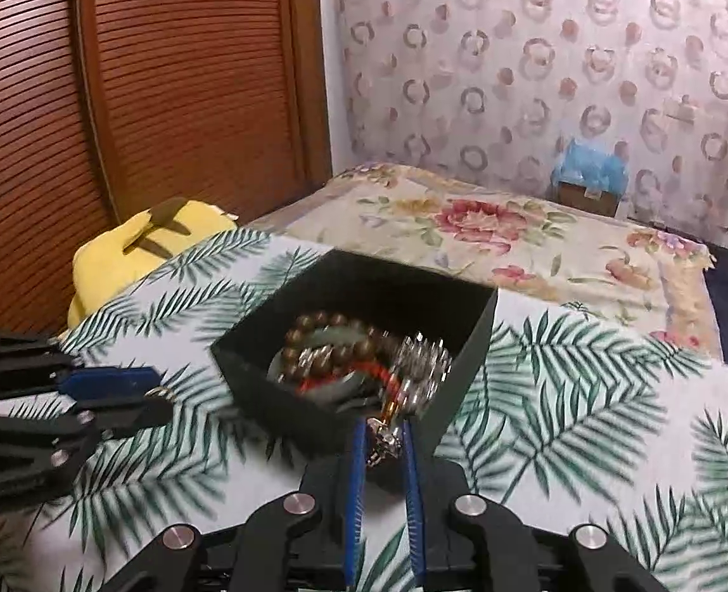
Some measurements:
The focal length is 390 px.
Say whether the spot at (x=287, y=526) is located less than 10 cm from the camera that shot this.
yes

